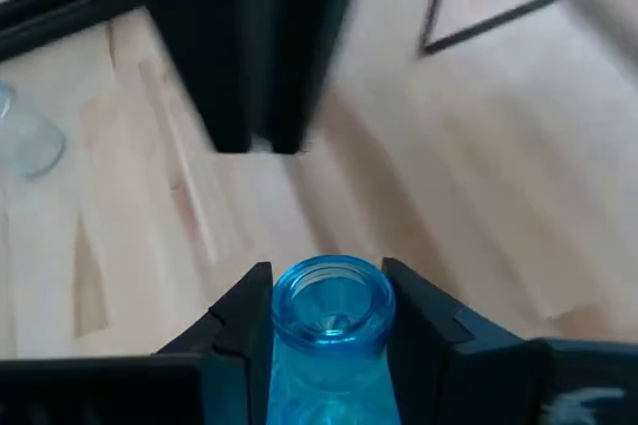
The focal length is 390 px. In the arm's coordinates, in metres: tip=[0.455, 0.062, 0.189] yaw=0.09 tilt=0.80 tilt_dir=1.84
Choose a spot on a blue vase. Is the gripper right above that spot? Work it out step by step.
Blue vase: at (333, 299)
Spot straight below the gripper: (325, 278)
Offset right in the image ≈ 0.002 m
Offset up in the image ≈ -0.008 m
Image right, in the arm's axes = (cos(yaw), sin(yaw)) = (cos(0.09), sin(0.09)) = (0.996, 0.090)
Image up, in the arm's axes = (-sin(yaw), cos(yaw)) = (-0.090, 0.996)
Move = offset right × image right + offset up × image up = 0.002 × (0.996, 0.090) + (-0.008) × (-0.090, 0.996) = (0.003, -0.008) m
Target = tip + move = (0.455, 0.062) + (0.003, -0.008) = (0.458, 0.054) m
Distance to move = √(0.003² + (-0.008)²) = 0.009 m
Lined up (within 0.02 m)? 0.009 < 0.02, so yes
